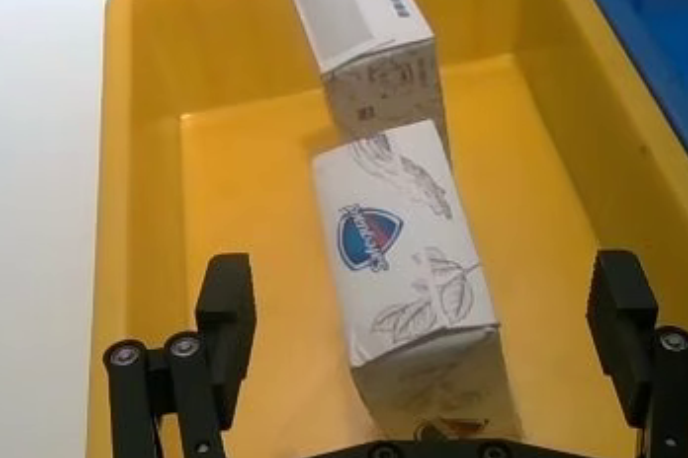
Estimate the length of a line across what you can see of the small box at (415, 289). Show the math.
True span ~ 3.3 cm
Edge pixels: (341, 304), (483, 276)
Span in the image = sqrt((483 - 341)**2 + (304 - 276)**2) = 145 px
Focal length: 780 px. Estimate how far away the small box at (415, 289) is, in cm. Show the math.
Depth = focal length * true span / span in the image = 780 * 3.3 / 145 = 17.8 cm
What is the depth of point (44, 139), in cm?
35.3
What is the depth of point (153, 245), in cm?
27.6
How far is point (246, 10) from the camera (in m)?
0.33
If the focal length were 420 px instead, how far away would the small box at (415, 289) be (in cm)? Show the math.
Depth = focal length * true span / span in the image = 420 * 3.3 / 145 = 9.6 cm
